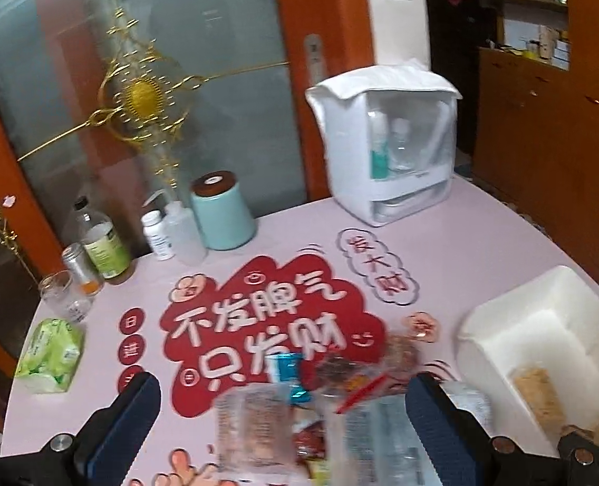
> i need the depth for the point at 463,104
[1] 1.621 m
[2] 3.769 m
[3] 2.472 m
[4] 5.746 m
[3] 2.472 m
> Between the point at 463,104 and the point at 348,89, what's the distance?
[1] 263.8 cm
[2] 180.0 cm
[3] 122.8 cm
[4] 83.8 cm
[1] 263.8 cm
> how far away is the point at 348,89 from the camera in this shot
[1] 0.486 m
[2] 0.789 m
[1] 0.486 m
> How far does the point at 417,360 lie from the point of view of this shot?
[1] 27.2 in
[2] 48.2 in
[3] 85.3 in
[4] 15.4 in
[4] 15.4 in
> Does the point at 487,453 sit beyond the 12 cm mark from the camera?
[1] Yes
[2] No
[2] No
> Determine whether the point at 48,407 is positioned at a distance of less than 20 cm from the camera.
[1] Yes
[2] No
[2] No
